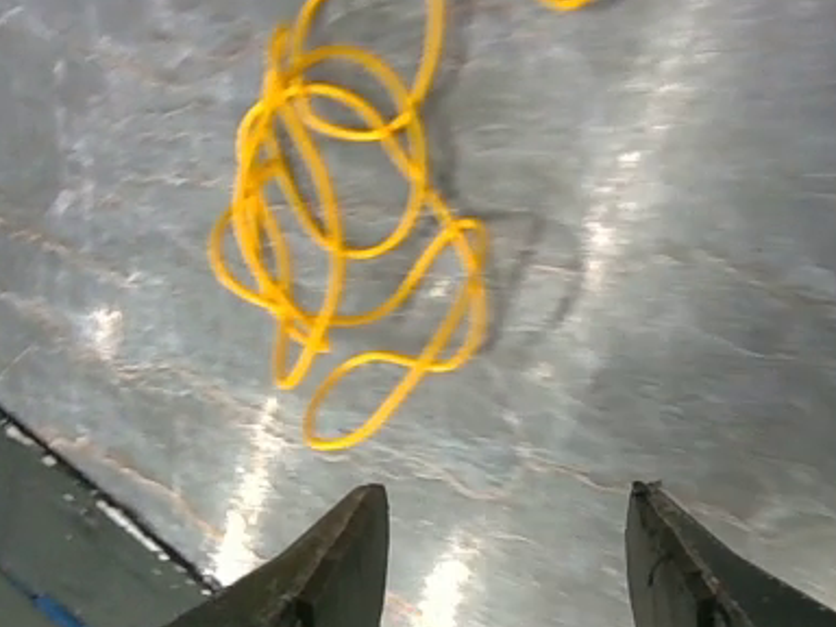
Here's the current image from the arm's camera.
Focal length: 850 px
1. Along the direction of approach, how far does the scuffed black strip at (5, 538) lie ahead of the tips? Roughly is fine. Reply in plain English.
Along the gripper's pointing direction, the scuffed black strip at (5, 538) lies ahead of the fingertips by 8 centimeters.
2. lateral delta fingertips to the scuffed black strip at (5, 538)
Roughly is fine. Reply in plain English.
The side-to-side move that centers the gripper on the scuffed black strip at (5, 538) is 18 centimeters left.
